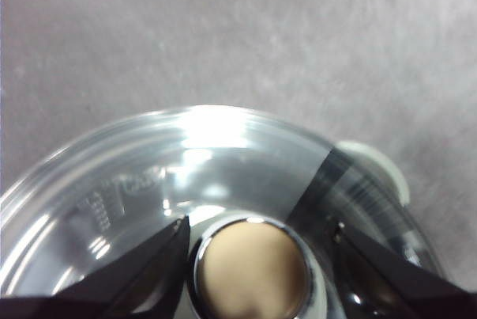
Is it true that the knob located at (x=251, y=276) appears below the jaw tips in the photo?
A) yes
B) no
A
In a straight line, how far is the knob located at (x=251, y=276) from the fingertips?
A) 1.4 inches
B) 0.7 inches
B
